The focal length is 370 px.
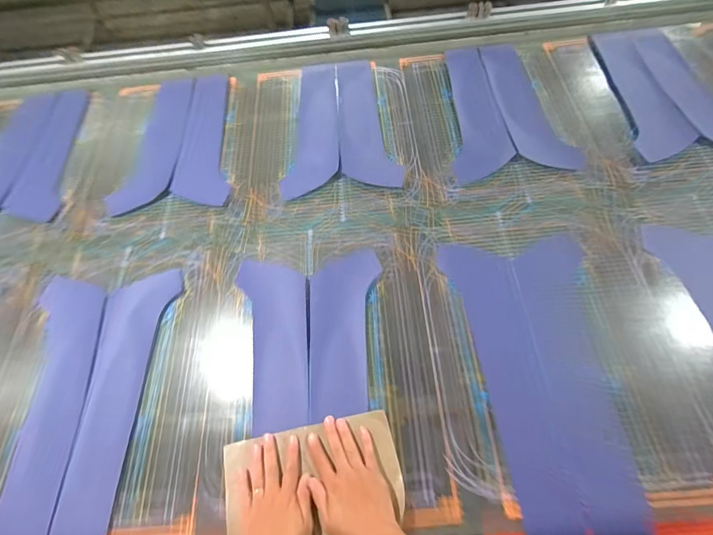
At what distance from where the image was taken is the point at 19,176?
3.107 feet

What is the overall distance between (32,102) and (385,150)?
110.0cm

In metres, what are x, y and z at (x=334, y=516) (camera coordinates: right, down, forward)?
(-0.030, 0.346, 0.509)

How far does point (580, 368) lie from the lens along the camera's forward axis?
0.616 meters

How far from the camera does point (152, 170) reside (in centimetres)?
89.0

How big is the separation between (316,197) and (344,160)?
120 millimetres

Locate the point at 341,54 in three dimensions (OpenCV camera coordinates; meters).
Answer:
(-0.042, -0.617, 1.058)

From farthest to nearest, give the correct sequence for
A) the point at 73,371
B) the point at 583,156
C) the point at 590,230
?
the point at 583,156, the point at 590,230, the point at 73,371

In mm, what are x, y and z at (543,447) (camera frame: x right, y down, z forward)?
(296, 284, 579)

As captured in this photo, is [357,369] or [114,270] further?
[114,270]

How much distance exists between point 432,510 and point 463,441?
108mm

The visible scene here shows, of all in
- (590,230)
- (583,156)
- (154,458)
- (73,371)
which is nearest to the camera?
(154,458)

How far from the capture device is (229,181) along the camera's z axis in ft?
2.829

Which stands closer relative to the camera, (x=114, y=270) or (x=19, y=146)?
(x=114, y=270)

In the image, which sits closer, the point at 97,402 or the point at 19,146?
the point at 97,402

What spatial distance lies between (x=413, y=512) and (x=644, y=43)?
1.262 m

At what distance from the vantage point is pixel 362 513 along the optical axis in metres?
0.498

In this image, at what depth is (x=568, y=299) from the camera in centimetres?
67.1

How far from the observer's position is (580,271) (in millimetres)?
698

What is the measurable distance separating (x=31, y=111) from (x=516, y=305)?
4.680 feet

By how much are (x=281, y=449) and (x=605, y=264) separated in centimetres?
67.5

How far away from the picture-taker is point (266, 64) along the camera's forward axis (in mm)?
1068

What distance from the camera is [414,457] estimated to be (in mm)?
573
